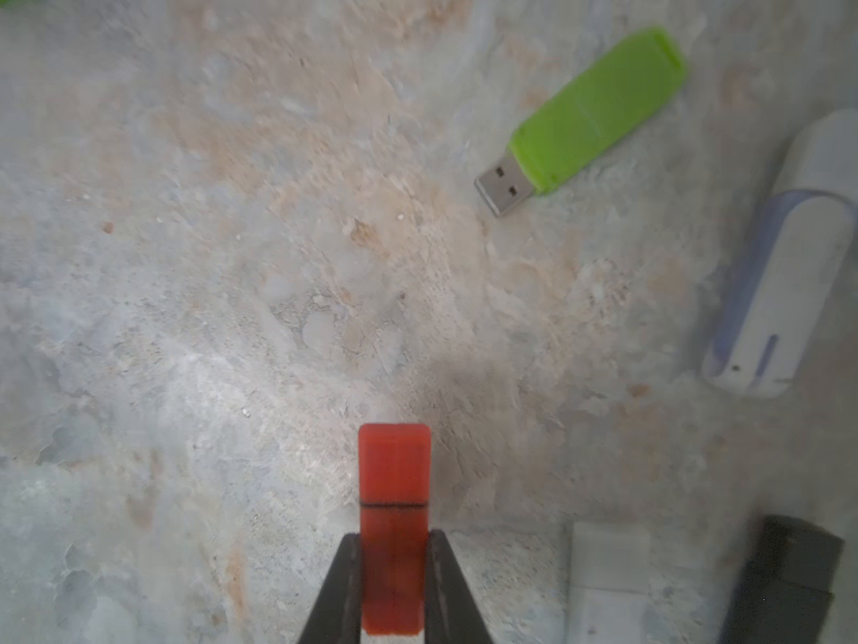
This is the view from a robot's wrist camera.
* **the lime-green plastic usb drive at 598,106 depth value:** 9.5 cm
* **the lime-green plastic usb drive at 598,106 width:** 1.9 cm
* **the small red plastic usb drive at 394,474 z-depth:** 8.3 cm
